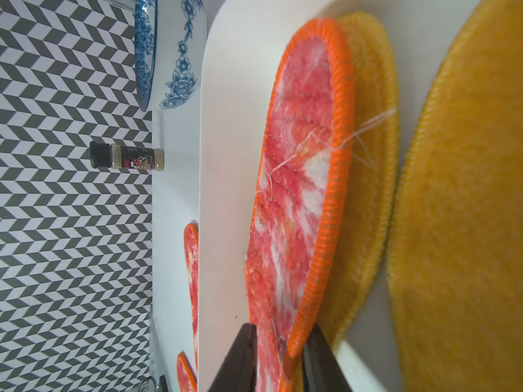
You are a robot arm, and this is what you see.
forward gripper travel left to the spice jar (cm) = 28.4
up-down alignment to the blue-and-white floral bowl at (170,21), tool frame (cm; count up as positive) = 12.5
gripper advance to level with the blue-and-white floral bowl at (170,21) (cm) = 12.4
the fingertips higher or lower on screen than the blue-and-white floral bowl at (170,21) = lower
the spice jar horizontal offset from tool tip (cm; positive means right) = -24.0
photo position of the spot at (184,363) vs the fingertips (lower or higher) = lower
